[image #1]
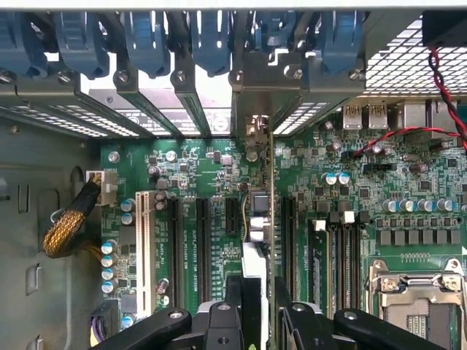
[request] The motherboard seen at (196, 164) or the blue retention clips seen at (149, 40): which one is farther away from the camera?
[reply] It's the motherboard.
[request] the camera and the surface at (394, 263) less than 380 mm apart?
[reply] Yes
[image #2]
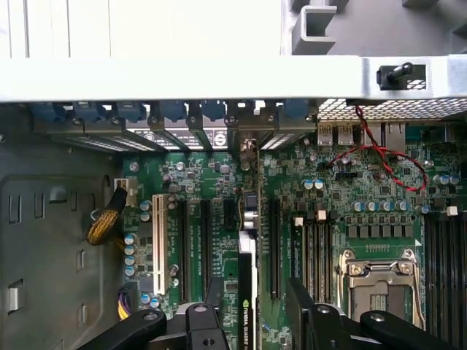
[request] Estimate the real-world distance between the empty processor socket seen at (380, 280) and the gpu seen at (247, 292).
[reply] About 142 mm, straight-line.
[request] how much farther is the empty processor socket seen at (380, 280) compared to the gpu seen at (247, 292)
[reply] Around 70 mm, I think.
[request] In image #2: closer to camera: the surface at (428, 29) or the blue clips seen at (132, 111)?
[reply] Going with the blue clips seen at (132, 111).
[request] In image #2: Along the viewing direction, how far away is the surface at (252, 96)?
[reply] Roughly 111 mm.
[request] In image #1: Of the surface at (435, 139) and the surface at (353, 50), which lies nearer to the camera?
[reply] The surface at (353, 50) is closest.
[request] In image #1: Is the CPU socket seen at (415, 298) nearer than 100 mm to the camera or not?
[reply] No
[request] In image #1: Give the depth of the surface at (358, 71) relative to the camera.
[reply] Estimated at 101 mm.
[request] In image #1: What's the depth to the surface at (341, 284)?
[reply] Somewhere near 210 mm.
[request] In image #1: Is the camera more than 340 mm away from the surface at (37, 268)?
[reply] No
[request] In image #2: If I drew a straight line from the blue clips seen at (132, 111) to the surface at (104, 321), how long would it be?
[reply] Looks like 185 mm.
